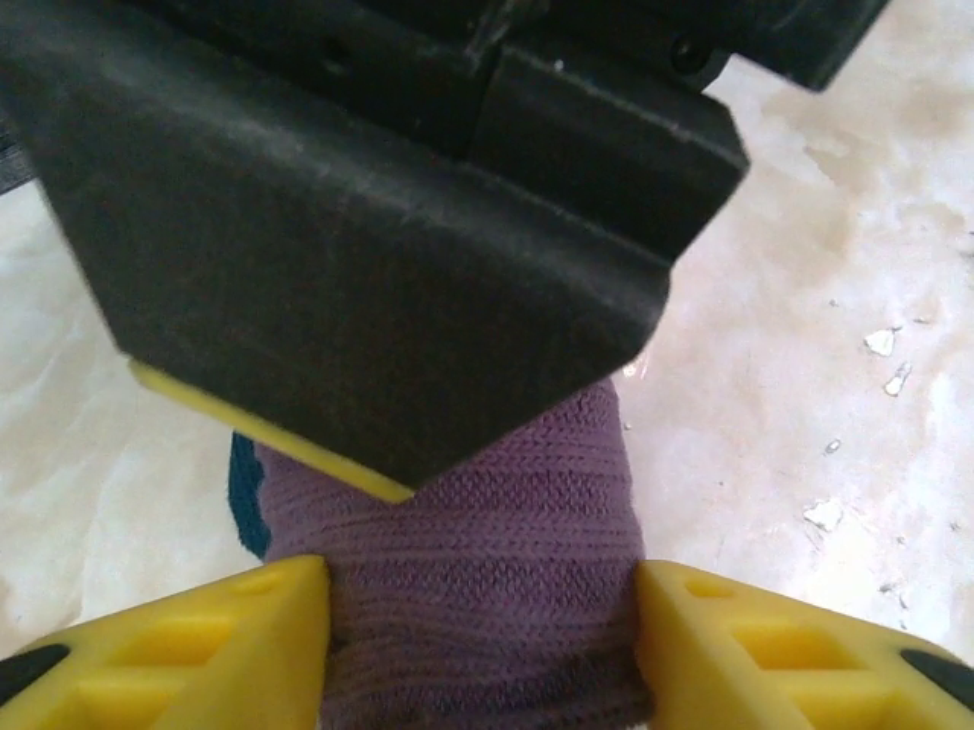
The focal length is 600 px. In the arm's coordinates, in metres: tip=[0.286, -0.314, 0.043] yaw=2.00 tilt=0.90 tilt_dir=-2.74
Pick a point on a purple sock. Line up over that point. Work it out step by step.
Purple sock: pixel (484, 601)
Where the gripper would land: (482, 588)
Gap right in the picture ~ 0.000 m
Gap up in the picture ~ -0.003 m
Picture right, in the arm's axes = (cos(yaw), sin(yaw)) = (cos(2.00), sin(2.00)) = (-0.416, 0.909)
Picture up, in the arm's axes = (-sin(yaw), cos(yaw)) = (-0.909, -0.416)
Move = gap right * picture right + gap up * picture up = 0.000 * (-0.416, 0.909) + (-0.003) * (-0.909, -0.416) = (0.003, 0.001) m
Target = tip + move = (0.286, -0.314) + (0.003, 0.001) = (0.289, -0.313) m
Length of the move = sqrt(0.003**2 + 0.001**2) = 0.003 m
Lined up to begin with (within 0.02 m)? 0.003 < 0.02, so yes
